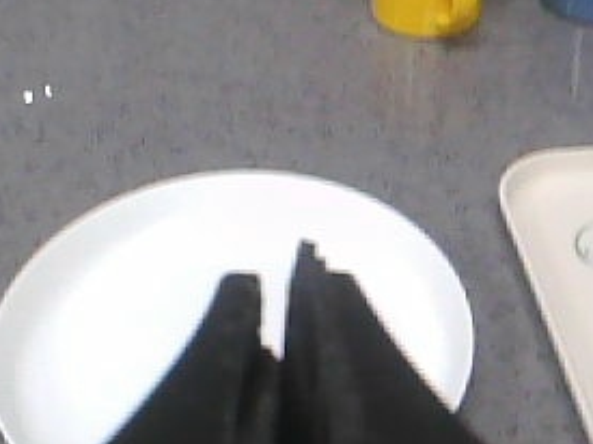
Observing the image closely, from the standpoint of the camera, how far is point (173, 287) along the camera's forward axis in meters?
0.464

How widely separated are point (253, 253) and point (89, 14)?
0.257m

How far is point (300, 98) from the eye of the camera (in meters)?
0.575

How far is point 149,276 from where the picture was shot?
1.533ft

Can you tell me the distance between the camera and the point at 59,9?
2.166 feet

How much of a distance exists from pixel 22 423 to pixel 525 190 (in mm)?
247

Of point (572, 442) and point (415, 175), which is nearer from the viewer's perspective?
point (572, 442)

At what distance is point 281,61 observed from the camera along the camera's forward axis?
605mm

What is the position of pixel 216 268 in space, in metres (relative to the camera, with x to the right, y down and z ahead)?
(-0.035, 0.020, 0.471)

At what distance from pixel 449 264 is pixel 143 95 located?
0.209m

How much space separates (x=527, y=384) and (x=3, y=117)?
12.37 inches

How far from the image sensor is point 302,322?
0.116m

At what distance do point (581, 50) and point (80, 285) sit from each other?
12.58 inches

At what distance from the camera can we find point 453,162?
0.526 metres

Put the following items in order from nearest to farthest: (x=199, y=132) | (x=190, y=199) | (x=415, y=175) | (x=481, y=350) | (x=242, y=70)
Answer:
(x=481, y=350) < (x=190, y=199) < (x=415, y=175) < (x=199, y=132) < (x=242, y=70)

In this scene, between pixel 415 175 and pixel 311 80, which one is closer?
pixel 415 175

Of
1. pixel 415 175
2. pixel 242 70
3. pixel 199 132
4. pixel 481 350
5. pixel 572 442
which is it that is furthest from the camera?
pixel 242 70

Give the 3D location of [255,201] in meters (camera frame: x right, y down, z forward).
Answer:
(-0.019, -0.009, 0.487)

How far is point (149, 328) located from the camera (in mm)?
447

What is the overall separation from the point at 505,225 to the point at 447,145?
0.218ft

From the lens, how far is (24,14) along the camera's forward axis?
2.162 feet

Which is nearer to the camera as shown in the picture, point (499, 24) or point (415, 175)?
point (415, 175)

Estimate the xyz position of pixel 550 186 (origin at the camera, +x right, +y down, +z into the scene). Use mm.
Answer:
(120, -17, 502)
